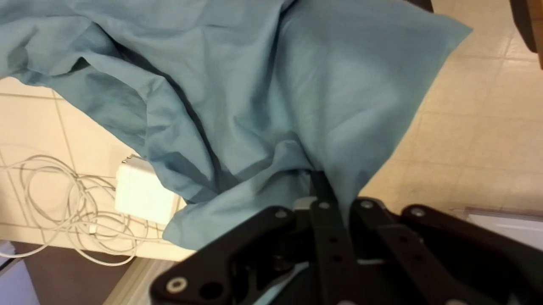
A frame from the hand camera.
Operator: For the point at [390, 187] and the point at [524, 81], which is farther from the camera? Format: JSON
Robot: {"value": "point at [390, 187]"}
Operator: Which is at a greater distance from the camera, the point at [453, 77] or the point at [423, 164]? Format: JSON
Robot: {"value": "point at [423, 164]"}
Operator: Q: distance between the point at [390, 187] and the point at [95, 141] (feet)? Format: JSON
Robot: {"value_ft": 4.4}
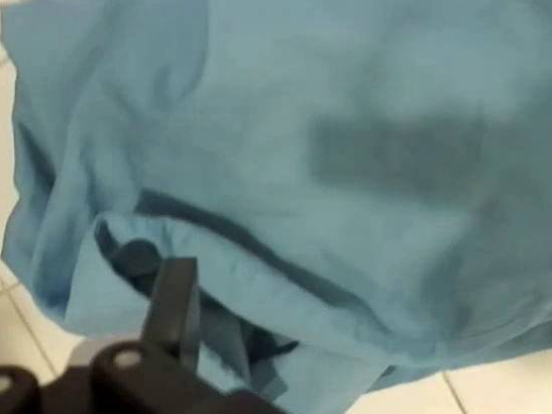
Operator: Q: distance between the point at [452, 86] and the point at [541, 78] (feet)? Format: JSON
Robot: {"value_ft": 0.1}
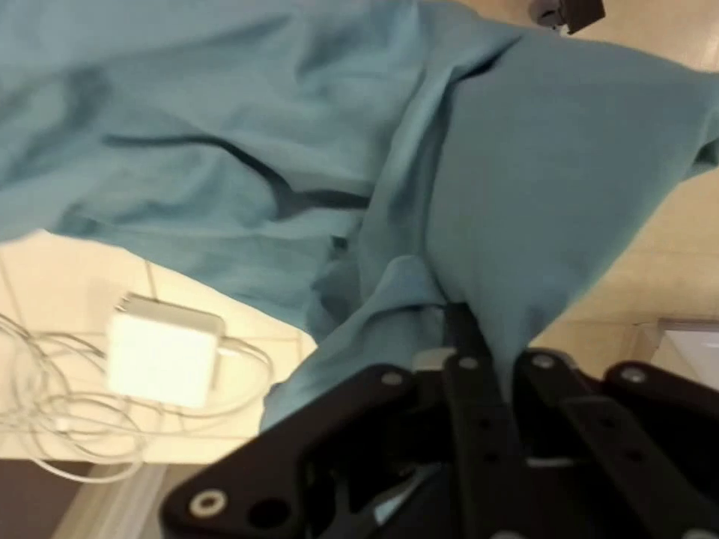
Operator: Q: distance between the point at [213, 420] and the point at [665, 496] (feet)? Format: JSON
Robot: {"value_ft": 1.5}
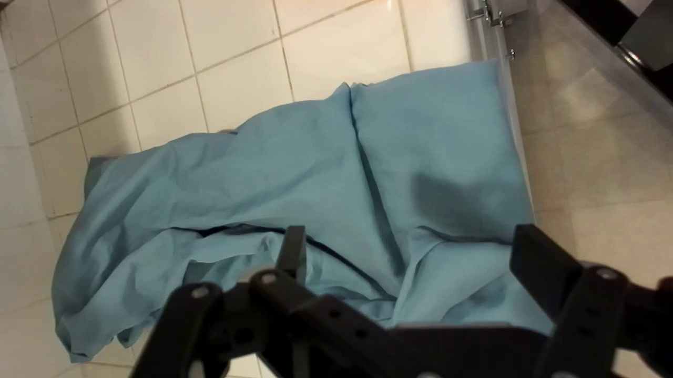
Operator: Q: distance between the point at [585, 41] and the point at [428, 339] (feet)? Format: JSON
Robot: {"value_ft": 3.9}
